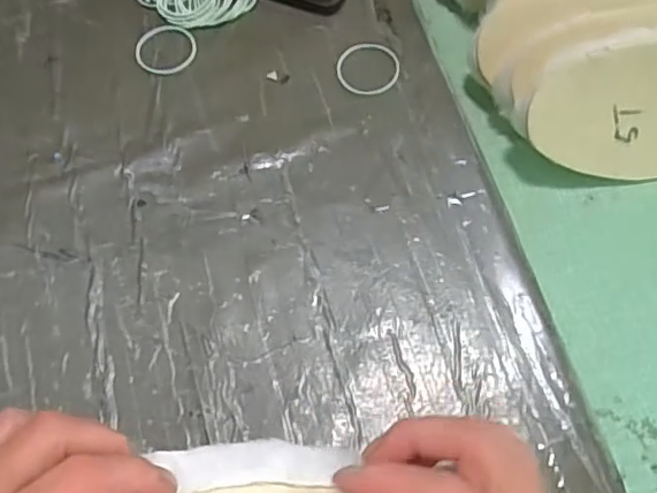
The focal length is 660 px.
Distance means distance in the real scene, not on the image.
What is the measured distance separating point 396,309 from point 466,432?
13.7 centimetres

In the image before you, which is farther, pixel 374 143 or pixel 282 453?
pixel 374 143

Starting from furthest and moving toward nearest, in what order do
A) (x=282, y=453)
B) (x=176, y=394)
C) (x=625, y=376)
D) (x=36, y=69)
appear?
(x=36, y=69)
(x=625, y=376)
(x=176, y=394)
(x=282, y=453)

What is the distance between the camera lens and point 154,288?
395mm

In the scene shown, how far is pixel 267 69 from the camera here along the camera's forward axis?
0.449m

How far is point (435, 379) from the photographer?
1.190 feet

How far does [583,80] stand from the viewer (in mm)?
409

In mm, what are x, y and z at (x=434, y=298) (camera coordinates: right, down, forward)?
(61, 30, 380)

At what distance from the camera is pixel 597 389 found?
1.321 ft

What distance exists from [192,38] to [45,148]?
0.124 metres

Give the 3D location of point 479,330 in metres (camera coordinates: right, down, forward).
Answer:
(0.085, 0.047, 0.370)

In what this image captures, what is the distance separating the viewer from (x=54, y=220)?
41.6 centimetres

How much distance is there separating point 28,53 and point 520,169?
0.356m

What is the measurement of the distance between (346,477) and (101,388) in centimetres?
17.9

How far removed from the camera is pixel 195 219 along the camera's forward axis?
0.412 metres

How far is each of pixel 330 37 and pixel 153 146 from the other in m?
0.142

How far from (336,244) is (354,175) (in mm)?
49

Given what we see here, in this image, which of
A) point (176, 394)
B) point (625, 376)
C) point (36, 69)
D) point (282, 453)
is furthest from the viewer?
point (36, 69)

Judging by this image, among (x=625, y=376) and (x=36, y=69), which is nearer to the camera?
(x=625, y=376)

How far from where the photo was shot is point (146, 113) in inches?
17.50

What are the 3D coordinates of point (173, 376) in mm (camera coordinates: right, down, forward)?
(-87, 72, 372)

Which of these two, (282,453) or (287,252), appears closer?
(282,453)

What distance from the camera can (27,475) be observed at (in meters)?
0.230
